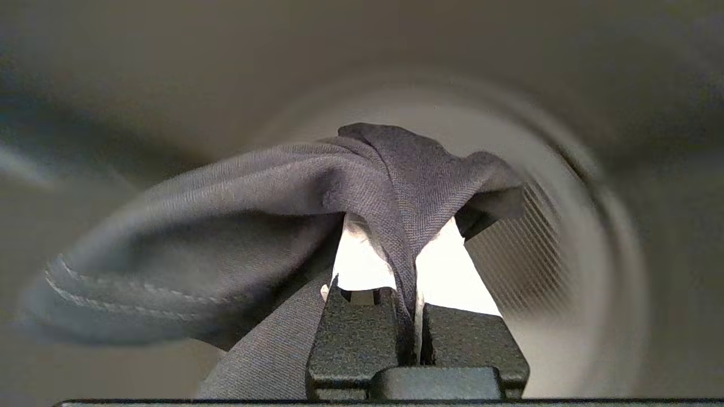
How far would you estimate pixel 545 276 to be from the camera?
0.553 meters

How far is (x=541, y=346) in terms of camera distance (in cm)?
56.6

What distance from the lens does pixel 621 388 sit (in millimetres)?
529

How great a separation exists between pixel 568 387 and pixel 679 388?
13.4 centimetres

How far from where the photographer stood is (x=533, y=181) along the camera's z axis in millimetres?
537

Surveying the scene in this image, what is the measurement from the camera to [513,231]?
1.823ft

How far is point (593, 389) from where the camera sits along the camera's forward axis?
0.528 metres

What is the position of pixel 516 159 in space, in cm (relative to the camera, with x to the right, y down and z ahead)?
(22.0, -6.4, 53.9)

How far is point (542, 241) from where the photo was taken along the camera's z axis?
0.550 metres

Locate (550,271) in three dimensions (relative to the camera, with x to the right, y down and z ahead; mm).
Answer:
(278, 102, 552)

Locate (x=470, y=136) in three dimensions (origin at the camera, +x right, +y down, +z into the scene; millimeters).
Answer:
(156, -99, 549)

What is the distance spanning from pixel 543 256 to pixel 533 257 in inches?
0.58

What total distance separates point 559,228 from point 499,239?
88mm

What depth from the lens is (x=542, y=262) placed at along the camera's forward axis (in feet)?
1.812

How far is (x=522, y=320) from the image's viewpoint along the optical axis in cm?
56.5
